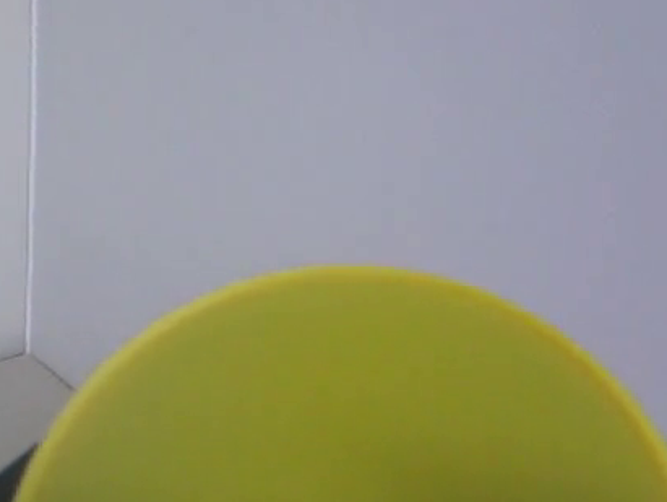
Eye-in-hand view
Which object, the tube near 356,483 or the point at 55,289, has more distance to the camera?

point at 55,289

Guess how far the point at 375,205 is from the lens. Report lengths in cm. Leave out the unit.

48.7

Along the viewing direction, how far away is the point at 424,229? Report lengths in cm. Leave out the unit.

46.3

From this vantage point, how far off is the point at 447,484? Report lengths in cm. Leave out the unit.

8.1

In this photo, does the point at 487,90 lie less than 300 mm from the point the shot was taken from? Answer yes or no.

No

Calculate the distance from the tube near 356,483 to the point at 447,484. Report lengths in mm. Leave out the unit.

9

